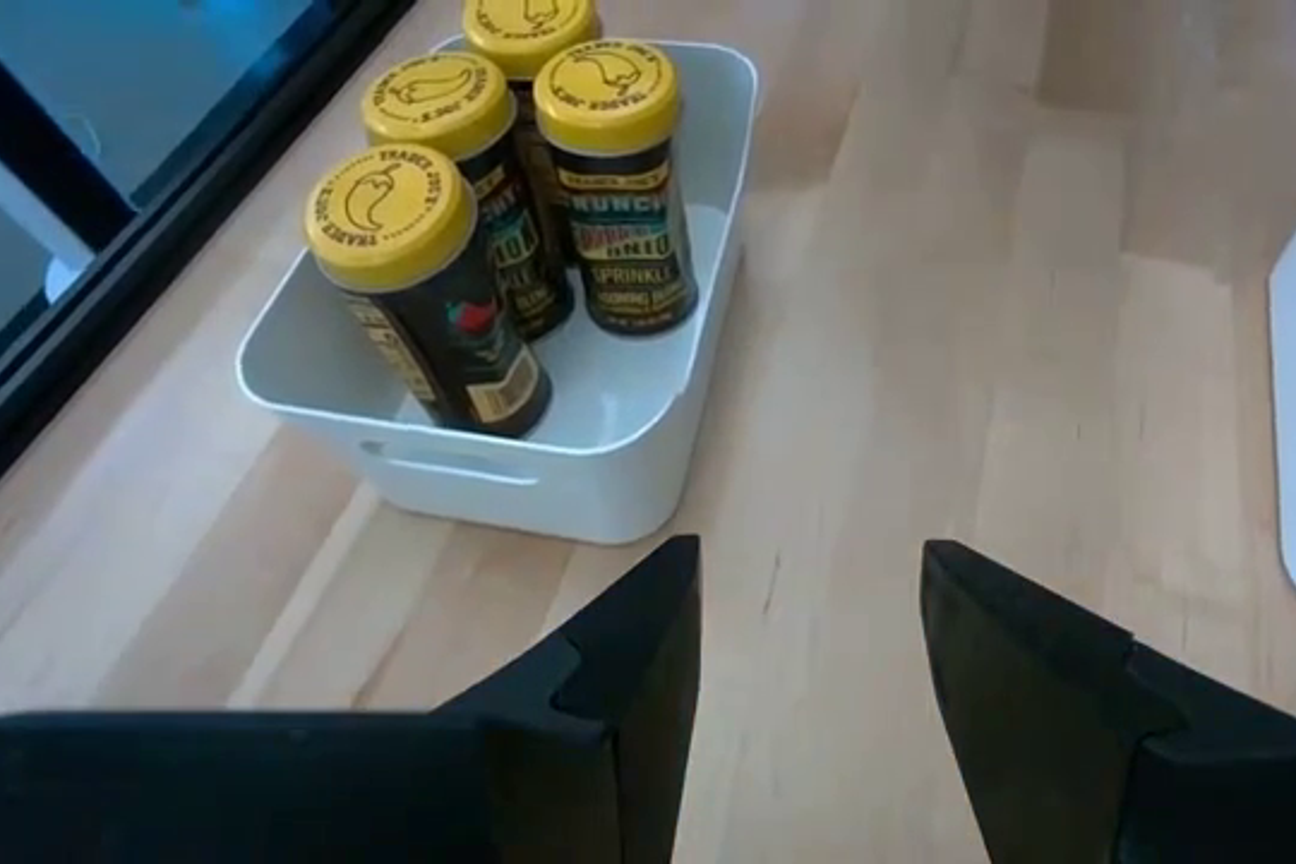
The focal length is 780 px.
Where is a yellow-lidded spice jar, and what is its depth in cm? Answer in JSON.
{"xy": [392, 219], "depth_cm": 22.2}
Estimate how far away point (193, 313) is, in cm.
35.8
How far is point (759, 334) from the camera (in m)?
0.338
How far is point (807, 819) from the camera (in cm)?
23.9
